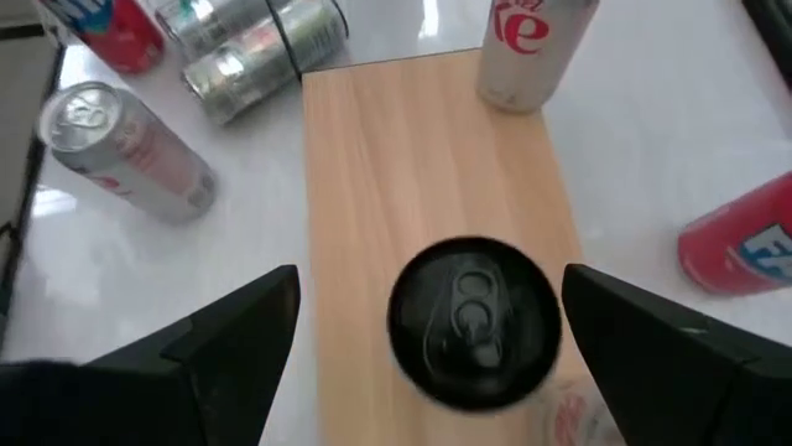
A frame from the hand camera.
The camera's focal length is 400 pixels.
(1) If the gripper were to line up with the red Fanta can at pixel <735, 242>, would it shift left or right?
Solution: right
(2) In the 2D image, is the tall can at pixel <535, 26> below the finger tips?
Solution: no
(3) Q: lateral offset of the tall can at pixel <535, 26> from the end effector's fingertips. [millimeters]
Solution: 74 millimeters right
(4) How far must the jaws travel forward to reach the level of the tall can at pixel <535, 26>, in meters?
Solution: approximately 0.172 meters
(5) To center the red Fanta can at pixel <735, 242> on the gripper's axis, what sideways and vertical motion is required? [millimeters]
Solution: 213 millimeters right and 48 millimeters down
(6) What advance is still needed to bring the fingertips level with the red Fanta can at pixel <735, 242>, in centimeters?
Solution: approximately 14.4 centimeters
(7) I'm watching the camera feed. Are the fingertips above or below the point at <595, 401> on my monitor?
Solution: above
